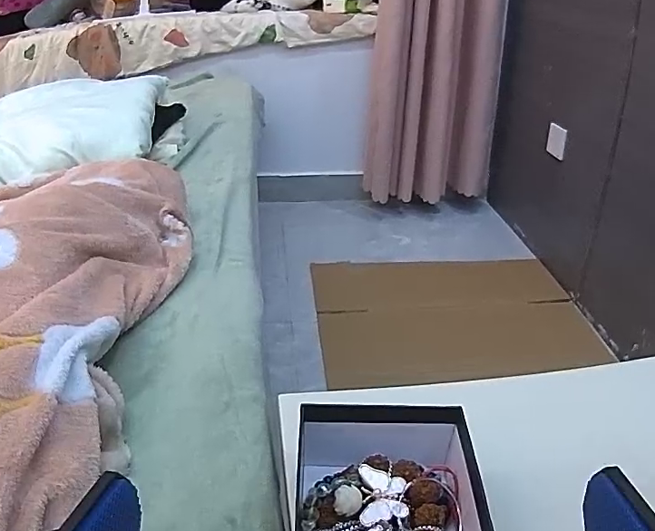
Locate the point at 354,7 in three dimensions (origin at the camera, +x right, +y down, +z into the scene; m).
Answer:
(0.077, -0.840, 1.677)

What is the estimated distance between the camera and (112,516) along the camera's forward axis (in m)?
0.093

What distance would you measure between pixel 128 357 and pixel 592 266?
1.199 m

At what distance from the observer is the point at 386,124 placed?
1.692m

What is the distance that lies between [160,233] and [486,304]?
972mm

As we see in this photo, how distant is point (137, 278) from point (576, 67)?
1272 mm

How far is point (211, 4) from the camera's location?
1.779m

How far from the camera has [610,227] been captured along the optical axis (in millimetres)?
1230

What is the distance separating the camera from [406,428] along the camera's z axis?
0.351 metres

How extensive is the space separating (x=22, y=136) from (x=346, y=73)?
1192 millimetres

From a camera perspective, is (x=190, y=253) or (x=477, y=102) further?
(x=477, y=102)

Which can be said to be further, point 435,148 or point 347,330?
point 435,148

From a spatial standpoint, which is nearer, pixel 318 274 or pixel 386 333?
pixel 386 333

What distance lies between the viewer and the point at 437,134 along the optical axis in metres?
1.730

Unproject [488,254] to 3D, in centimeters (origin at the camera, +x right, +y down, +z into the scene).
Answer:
(48.6, -3.9, 164.7)

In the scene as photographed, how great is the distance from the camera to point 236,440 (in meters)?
0.399

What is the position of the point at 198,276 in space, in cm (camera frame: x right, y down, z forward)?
(-14.5, 1.1, 61.5)

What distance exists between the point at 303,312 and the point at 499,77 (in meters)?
1.042

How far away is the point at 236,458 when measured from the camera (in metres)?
0.382

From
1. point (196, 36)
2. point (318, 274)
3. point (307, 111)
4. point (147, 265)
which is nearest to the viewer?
point (147, 265)

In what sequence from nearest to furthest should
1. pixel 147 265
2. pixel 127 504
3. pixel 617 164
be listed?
pixel 127 504, pixel 147 265, pixel 617 164

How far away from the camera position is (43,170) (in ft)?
2.518

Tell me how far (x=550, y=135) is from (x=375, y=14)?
67.4 centimetres
